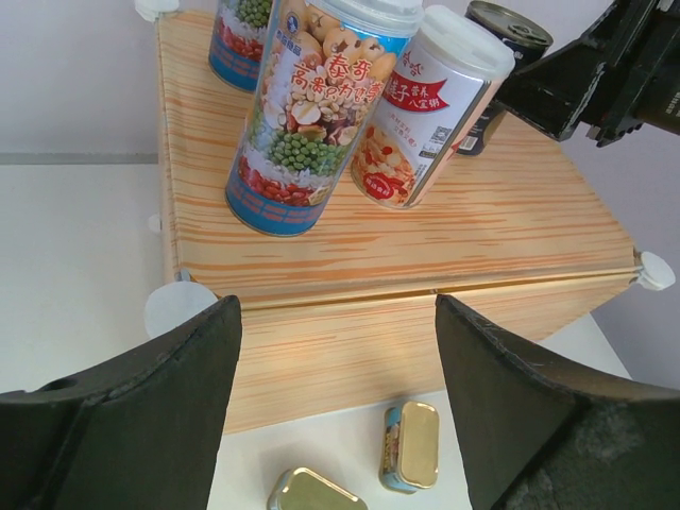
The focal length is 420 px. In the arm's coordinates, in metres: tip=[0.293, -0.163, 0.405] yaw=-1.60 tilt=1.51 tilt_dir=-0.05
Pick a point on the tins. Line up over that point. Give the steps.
Tins: pixel (411, 444)
Spot straight below the gripper: (226, 475)
Offset right in the image ~ 0.203 m
Offset up in the image ~ 0.033 m
Image right, in the arm's axes = (cos(yaw), sin(yaw)) = (cos(-1.60), sin(-1.60)) = (-0.029, -1.000)
Image up, in the arm's axes = (-sin(yaw), cos(yaw)) = (1.000, -0.029)
Move = offset right * image right + offset up * image up = 0.203 * (-0.029, -1.000) + 0.033 * (1.000, -0.029) = (0.027, -0.204) m
Goal = tip + move = (0.293, -0.163) + (0.027, -0.204) = (0.320, -0.367) m
Length of the move = sqrt(0.027**2 + (-0.204)**2) = 0.206 m
Lined up to begin with (within 0.02 m)? 0.206 >= 0.02, so no
